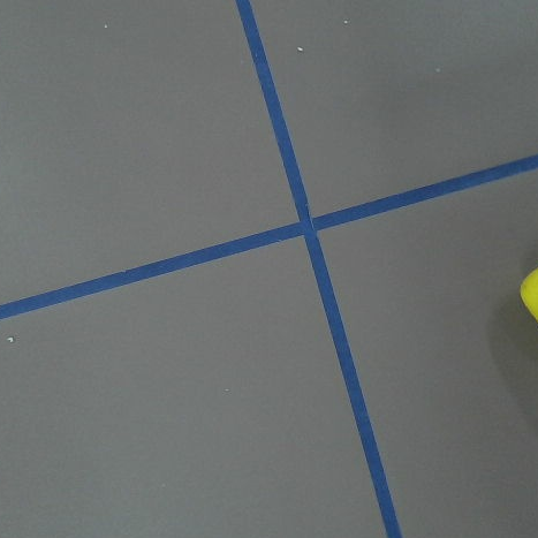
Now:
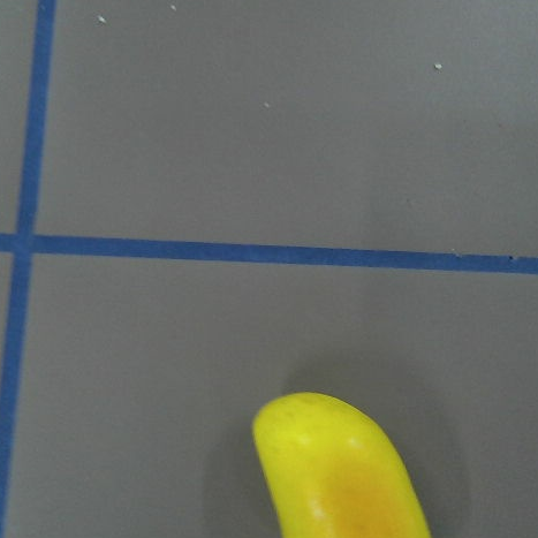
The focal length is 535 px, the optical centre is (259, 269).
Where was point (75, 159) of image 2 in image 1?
[321, 156]
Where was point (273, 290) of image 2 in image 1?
[491, 202]
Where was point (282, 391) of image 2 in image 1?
[521, 270]
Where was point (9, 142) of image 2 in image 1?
[272, 160]
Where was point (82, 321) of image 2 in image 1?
[366, 267]
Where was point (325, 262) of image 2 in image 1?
[520, 169]
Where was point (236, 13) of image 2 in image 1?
[395, 11]
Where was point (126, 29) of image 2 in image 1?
[322, 51]
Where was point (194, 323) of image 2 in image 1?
[443, 243]
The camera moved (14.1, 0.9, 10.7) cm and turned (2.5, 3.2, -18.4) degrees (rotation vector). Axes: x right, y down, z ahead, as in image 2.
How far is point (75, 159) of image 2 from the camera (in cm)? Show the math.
Same point in image 1: (321, 156)
Lens distortion: small
With the camera's turn undone = (321, 156) rotated by (-2.5, -3.2, 18.4) degrees = (319, 201)
Parallax in x = 319 - 75 = 244 px
Pixels from centre = 319 - 259 = 60 px
Depth = (focal length × move right - pixels from centre × move ahead) / parallax = (535 × 14.1 - 60 × 10.7) / 244 = (7543.5 - 642) / 244 = 6901.5 / 244 = 28.3 cm
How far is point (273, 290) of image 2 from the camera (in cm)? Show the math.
Same point in image 1: (491, 202)
Lens distortion: small
With the camera's turn undone = (491, 202) rotated by (-2.5, -3.2, 18.4) degrees = (462, 296)
Parallax in x = 462 - 273 = 189 px
Pixels from centre = 462 - 259 = 203 px
Depth = (focal length × move right - pixels from centre × move ahead) / parallax = (535 × 14.1 - 203 × 10.7) / 189 = (7543.5 - 2172.1) / 189 = 5371.4 / 189 = 28.4 cm
